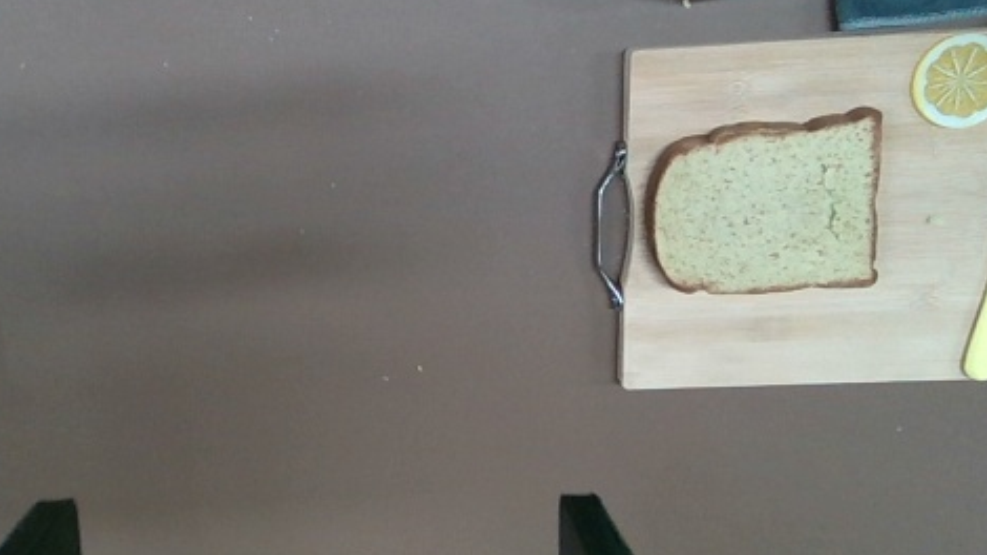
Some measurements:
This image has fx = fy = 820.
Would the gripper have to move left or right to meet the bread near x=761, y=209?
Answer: right
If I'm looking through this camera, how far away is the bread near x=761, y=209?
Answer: 51.2 centimetres
